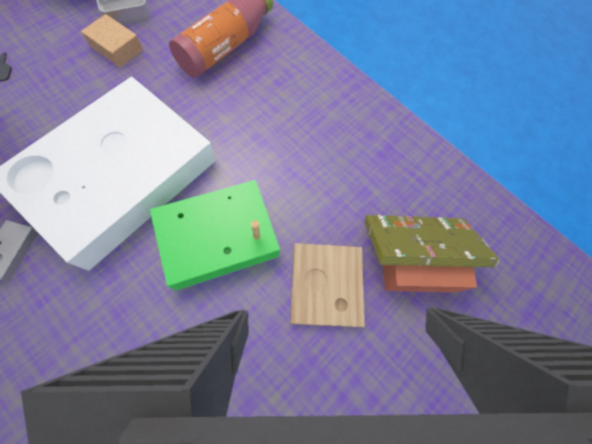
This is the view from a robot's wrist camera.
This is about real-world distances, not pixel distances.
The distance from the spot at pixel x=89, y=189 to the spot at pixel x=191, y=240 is 12.2 cm.
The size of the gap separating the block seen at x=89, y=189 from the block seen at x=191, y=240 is 0.9 cm.
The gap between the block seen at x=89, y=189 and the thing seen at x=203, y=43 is 7.1 cm.
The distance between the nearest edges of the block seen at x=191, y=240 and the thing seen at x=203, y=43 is 18.2 cm.
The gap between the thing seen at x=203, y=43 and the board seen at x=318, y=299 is 26.8 cm.
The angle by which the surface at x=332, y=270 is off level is 0°.
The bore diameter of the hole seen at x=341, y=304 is 1.5 cm.
